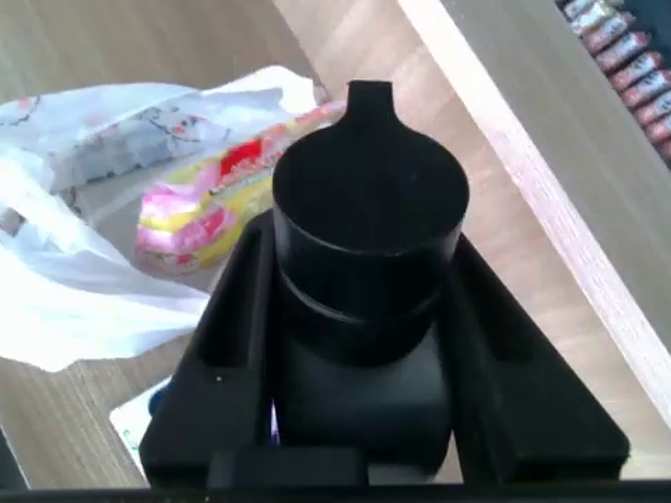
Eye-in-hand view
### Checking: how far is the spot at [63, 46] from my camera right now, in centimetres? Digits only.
40.9

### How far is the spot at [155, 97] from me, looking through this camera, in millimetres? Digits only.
395

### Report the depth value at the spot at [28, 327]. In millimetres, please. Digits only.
332

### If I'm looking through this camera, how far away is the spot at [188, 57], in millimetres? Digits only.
482

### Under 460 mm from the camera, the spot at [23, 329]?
yes

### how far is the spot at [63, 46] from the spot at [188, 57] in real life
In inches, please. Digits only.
4.8

